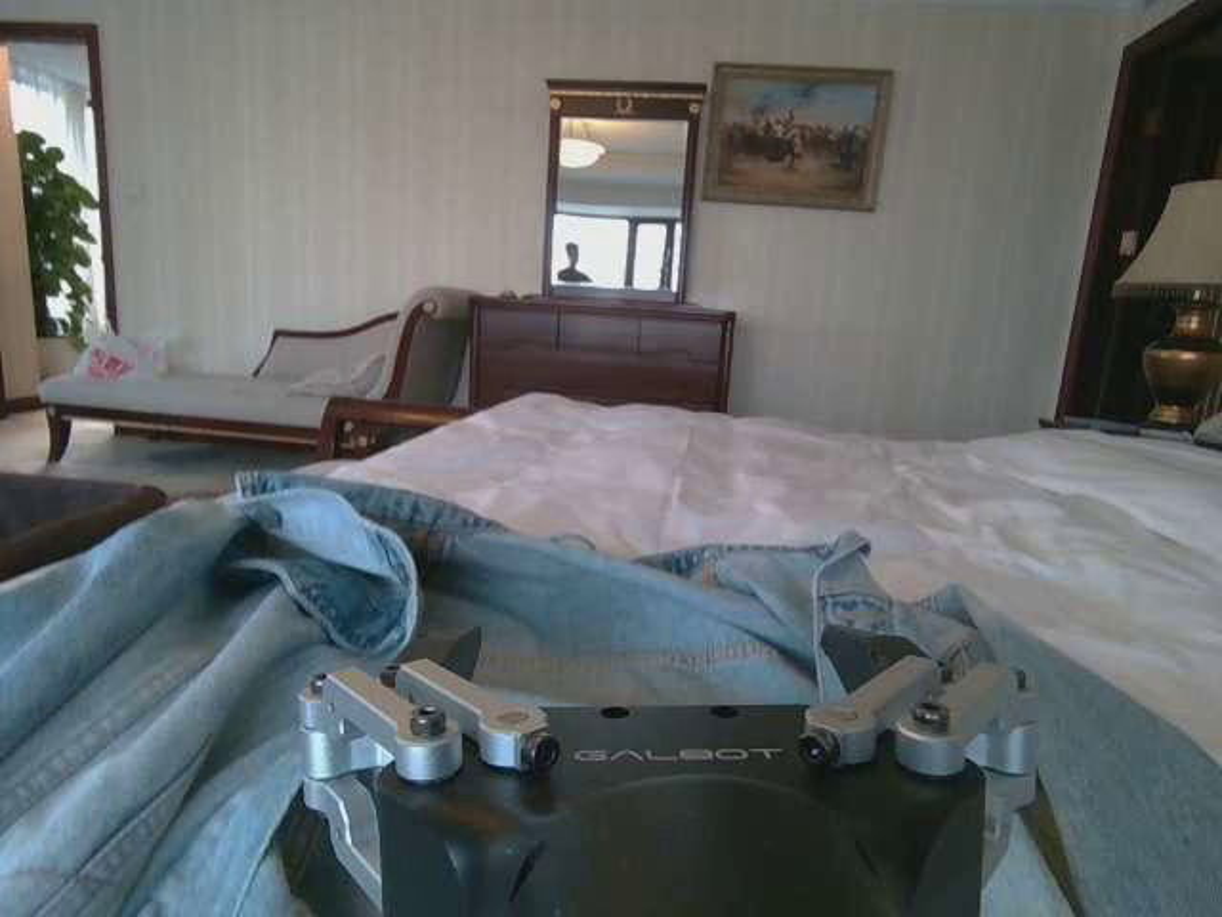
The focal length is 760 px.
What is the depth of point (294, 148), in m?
3.726
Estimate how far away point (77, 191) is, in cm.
462.0
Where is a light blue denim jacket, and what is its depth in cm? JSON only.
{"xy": [159, 654], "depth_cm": 39.4}
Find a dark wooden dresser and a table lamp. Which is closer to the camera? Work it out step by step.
Dark wooden dresser: pixel (621, 352), depth ≈ 329.2 cm
Table lamp: pixel (1177, 268), depth ≈ 215.5 cm
Compare the depths: 215.5 < 329.2
Closer: table lamp
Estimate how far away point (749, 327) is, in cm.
365.9
